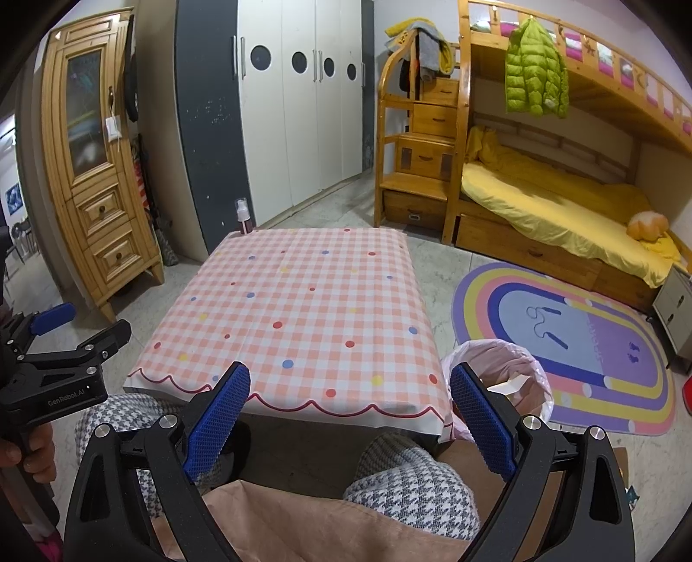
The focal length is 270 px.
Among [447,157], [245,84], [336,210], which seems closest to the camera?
[245,84]

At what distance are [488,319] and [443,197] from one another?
0.74 metres

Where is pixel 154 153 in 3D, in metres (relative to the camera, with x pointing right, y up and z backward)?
(-1.061, 0.764, -1.003)

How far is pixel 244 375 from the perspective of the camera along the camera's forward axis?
0.11 m

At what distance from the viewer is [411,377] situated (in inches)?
12.71

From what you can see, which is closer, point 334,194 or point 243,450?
point 243,450

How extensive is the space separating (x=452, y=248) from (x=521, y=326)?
0.65 m

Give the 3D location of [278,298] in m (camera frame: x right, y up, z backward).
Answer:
(-0.123, -0.007, -0.449)

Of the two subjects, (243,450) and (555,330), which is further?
(555,330)

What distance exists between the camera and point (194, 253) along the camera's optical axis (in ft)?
4.39

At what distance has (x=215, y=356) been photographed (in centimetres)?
34.6

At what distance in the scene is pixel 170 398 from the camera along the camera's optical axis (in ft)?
1.02

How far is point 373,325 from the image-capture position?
0.40 meters

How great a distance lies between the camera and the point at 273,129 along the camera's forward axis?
4.463 feet

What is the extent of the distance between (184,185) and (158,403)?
111.9 cm

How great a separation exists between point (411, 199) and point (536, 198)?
2.596ft

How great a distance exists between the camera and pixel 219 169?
1146 mm

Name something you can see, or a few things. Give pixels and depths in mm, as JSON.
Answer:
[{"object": "lined bin", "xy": [501, 368], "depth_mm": 559}]
